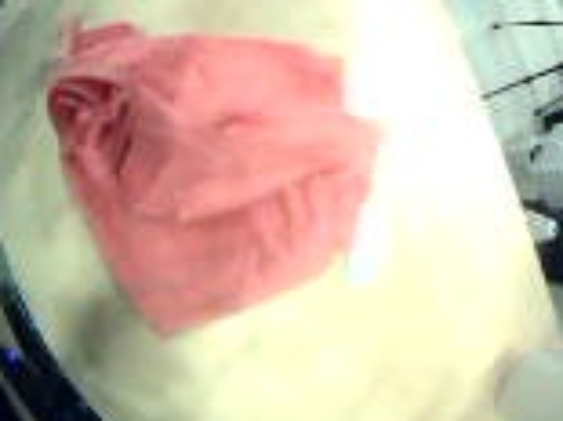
When the point at [484, 317] and the point at [379, 9] are compared by distance to the camera, the closer is the point at [379, 9].
When the point at [561, 81] and the point at [557, 132] are compared by distance to the camera, the closer is the point at [557, 132].
When the point at [499, 117] and the point at [317, 30] are compared by distance to the camera, the closer is the point at [317, 30].
The point at [499, 117] and the point at [310, 70] sit about 1368 millimetres from each other.
From the lens, the point at [310, 70] is about 280 millimetres away.
The distance from the point at [561, 81] to the point at [557, 132] is 767 millimetres.
